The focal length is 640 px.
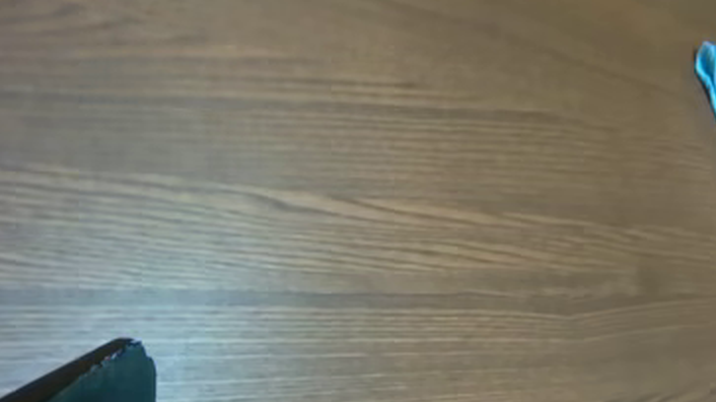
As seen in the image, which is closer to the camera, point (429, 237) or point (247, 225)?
point (247, 225)

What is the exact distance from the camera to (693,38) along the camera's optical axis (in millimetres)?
885

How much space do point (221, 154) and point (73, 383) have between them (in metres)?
0.375

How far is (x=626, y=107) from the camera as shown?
71.5 cm

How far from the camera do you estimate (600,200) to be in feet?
2.036

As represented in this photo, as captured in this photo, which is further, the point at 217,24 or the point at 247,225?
the point at 217,24

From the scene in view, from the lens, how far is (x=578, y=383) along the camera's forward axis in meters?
0.512

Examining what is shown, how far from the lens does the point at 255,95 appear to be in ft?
1.583

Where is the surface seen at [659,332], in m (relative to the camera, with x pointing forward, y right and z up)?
(0.581, 0.285, -0.126)

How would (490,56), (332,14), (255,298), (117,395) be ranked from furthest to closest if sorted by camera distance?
(490,56)
(332,14)
(255,298)
(117,395)

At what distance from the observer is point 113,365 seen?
93 mm

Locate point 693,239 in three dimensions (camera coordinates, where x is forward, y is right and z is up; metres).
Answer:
(0.670, 0.372, -0.045)

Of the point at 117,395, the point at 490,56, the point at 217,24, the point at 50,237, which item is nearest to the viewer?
the point at 117,395

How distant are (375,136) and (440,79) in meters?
0.107

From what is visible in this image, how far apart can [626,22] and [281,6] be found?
51.0 cm

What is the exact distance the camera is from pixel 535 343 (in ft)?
1.667

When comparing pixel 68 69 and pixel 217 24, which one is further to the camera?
pixel 217 24

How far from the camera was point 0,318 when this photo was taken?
0.358 meters

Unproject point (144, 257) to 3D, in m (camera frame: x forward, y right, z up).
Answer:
(0.401, -0.122, -0.032)

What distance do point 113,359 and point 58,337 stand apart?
302 millimetres

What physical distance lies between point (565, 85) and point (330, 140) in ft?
1.033

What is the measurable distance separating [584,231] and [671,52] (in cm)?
40.3

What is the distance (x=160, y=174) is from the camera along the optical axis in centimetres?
42.6
